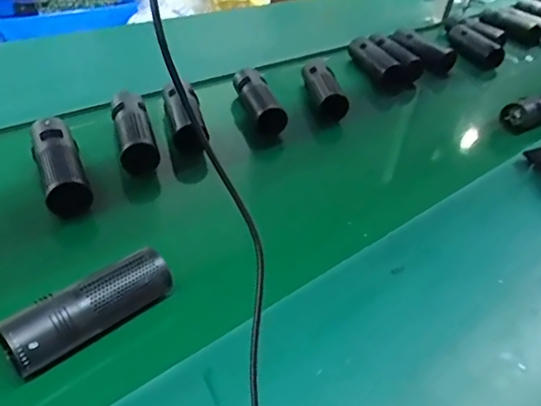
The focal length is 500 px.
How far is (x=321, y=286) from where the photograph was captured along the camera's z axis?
1.755 feet

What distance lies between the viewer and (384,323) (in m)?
0.538

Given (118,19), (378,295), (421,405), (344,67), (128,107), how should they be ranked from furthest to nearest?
(118,19)
(344,67)
(128,107)
(378,295)
(421,405)

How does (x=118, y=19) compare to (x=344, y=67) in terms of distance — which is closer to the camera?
(x=344, y=67)

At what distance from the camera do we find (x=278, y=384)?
463 millimetres

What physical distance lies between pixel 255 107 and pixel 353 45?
0.461 m

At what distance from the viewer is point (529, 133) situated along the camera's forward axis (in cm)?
99.8

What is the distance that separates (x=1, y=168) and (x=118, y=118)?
20.5 centimetres

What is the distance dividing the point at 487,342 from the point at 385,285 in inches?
4.81

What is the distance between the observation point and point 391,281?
0.588m

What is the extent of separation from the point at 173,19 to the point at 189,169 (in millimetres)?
1428

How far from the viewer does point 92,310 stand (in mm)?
460

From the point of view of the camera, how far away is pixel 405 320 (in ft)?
1.789

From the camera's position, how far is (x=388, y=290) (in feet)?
1.893

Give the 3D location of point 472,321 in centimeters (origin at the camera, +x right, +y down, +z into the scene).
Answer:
(22.8, 13.4, 56.1)

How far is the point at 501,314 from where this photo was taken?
1.881 feet

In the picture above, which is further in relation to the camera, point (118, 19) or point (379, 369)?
point (118, 19)

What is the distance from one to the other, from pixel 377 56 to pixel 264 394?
89.6 centimetres

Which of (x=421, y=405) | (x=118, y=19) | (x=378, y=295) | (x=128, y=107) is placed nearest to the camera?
(x=421, y=405)

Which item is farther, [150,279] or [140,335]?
[140,335]

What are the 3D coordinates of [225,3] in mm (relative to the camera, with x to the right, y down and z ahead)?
(-202, -890, 2226)

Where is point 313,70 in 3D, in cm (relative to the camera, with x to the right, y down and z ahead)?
(8.7, -26.7, 100.8)

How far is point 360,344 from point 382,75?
2.530 ft
